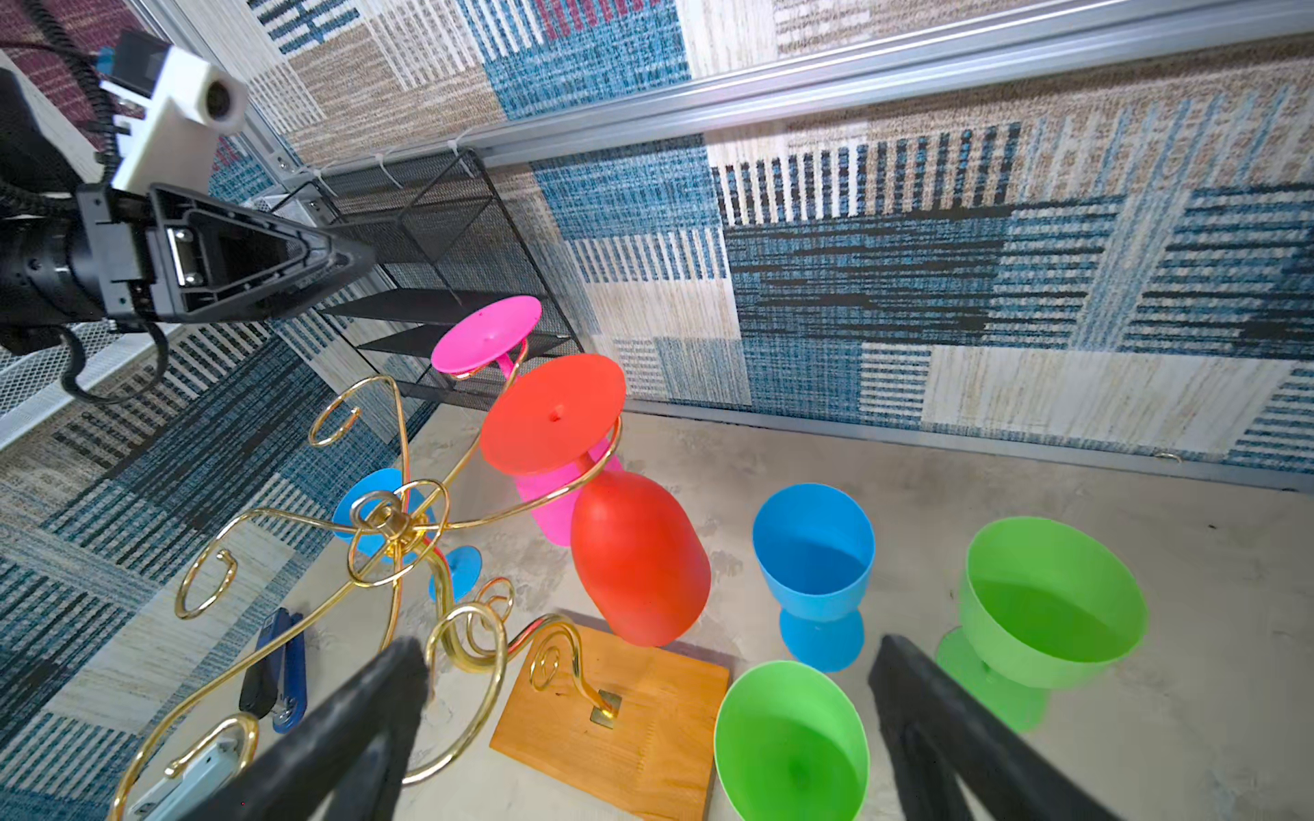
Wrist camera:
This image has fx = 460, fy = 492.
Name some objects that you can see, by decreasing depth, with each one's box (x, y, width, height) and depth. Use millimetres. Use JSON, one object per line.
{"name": "blue plastic goblet", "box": [333, 468, 149, 133], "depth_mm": 617}
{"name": "blue plastic goblet", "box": [753, 484, 122, 189], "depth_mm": 399}
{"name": "wooden board", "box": [490, 627, 240, 194], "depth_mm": 397}

